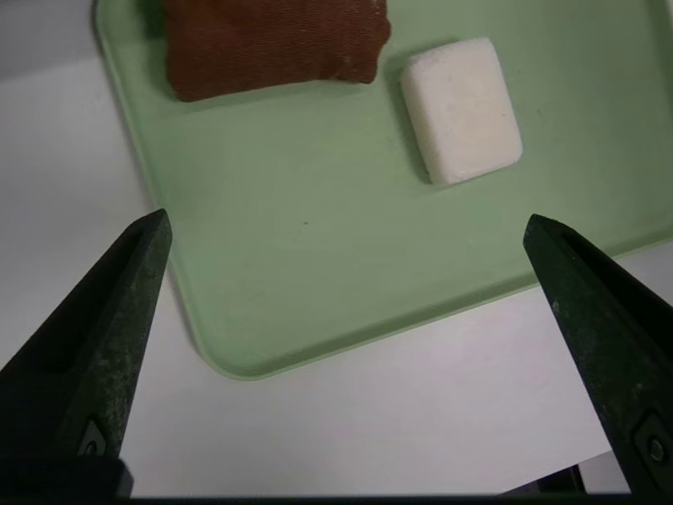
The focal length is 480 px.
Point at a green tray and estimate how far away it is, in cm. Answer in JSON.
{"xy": [333, 252], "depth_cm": 31.7}
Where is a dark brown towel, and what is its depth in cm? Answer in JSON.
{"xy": [268, 29], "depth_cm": 25.8}
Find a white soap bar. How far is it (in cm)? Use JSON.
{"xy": [451, 80], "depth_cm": 29.5}
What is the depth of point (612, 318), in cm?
8.6
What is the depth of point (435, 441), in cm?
33.2
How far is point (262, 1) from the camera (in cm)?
25.2
